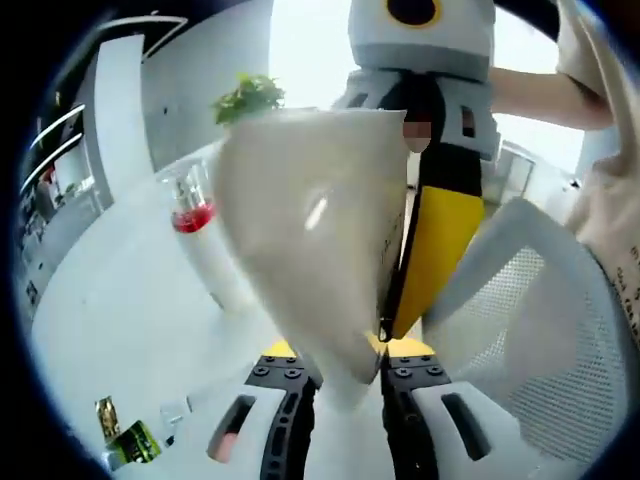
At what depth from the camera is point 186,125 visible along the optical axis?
1.859m

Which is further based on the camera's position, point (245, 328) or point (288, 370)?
point (245, 328)

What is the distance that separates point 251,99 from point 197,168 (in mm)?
790

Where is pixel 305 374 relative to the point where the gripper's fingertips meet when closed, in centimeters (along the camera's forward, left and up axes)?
(-5.1, 1.1, -0.1)

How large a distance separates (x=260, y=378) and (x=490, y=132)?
0.139 meters

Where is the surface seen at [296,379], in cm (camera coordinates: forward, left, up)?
(7.0, 1.7, -5.2)

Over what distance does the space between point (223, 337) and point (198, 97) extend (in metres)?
2.893

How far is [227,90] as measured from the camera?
5.538ft

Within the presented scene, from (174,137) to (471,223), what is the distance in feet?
10.734

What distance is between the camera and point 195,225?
13.4 cm

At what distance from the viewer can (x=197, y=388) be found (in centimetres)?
13.7

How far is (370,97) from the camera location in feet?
0.278

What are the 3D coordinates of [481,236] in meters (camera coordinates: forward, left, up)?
(0.179, -0.142, 0.010)

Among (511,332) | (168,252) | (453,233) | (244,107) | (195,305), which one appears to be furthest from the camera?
(244,107)

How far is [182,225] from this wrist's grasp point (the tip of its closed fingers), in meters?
0.136

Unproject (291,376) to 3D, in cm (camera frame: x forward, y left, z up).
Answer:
(7.0, 1.9, -5.1)

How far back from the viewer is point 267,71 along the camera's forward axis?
1.559m

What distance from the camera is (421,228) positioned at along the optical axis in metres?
0.067

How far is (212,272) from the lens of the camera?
0.160 m

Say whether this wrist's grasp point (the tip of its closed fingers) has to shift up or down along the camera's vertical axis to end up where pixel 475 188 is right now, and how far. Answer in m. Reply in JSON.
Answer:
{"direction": "up", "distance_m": 0.070}

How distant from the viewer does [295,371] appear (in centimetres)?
7.4

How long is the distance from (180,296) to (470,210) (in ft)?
1.037

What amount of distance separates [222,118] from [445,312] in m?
0.994

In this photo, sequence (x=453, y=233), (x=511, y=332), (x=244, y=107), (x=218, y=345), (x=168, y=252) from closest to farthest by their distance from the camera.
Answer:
(x=453, y=233)
(x=511, y=332)
(x=218, y=345)
(x=168, y=252)
(x=244, y=107)

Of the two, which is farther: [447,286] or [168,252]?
[168,252]

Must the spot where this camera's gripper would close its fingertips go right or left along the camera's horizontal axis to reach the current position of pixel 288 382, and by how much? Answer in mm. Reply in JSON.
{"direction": "left", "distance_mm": 17}

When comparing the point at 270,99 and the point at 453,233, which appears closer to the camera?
the point at 453,233
